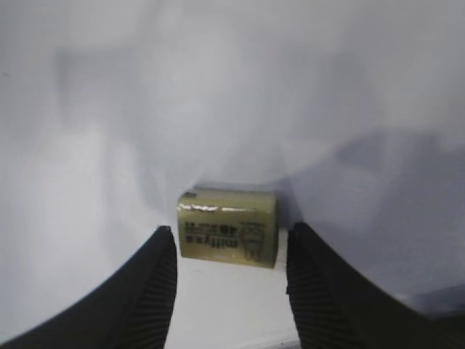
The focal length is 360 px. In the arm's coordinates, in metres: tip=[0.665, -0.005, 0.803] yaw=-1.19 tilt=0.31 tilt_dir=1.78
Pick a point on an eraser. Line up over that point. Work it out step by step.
Eraser: pixel (227, 227)
Going straight down, the gripper lands at: (230, 235)
Gap right in the picture ≈ 0.002 m
Gap up in the picture ≈ 0.011 m
Picture right, in the arm's axes = (cos(yaw), sin(yaw)) = (cos(-1.19), sin(-1.19)) = (0.372, -0.928)
Picture up, in the arm's axes = (-sin(yaw), cos(yaw)) = (0.928, 0.372)
Move = gap right * picture right + gap up * picture up = 0.002 * (0.372, -0.928) + 0.011 * (0.928, 0.372) = (0.011, 0.002) m
New position = tip + move = (0.665, -0.005) + (0.011, 0.002) = (0.676, -0.003) m
Length of the move = sqrt(0.011^2 + 0.002^2) = 0.011 m
Lined up already (within 0.02 m)? 0.011 < 0.02, so yes
